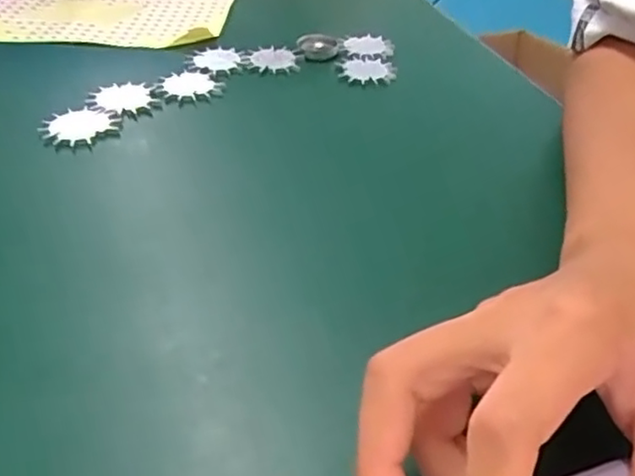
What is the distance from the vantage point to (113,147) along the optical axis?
1.341ft

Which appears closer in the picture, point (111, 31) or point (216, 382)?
point (216, 382)

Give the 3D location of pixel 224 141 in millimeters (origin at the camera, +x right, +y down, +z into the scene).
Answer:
(-64, -68, 469)

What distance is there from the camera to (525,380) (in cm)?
17.6

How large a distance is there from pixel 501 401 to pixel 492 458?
1.5 centimetres

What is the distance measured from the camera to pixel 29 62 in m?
0.491

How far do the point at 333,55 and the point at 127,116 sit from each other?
0.164 metres

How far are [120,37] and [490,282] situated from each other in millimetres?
619

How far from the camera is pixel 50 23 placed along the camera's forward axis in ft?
1.712

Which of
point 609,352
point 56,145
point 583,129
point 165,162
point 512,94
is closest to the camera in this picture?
point 609,352

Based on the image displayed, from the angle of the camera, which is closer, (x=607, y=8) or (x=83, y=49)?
(x=607, y=8)

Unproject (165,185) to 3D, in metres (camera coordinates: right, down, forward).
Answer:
(-0.101, -0.036, 0.455)

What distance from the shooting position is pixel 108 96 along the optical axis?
0.435 m

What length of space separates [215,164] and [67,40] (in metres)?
0.152

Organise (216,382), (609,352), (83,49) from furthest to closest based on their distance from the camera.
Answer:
(83,49) → (216,382) → (609,352)

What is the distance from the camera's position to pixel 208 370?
0.276 m

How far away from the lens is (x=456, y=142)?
0.889 m

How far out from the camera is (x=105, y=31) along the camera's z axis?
0.515m

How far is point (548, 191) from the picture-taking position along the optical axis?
3.206 feet

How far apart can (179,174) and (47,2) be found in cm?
22.0

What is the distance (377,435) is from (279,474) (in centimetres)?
6.2

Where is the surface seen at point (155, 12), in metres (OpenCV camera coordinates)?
(-0.132, -0.187, 0.556)

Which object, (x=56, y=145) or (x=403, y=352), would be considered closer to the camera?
(x=403, y=352)
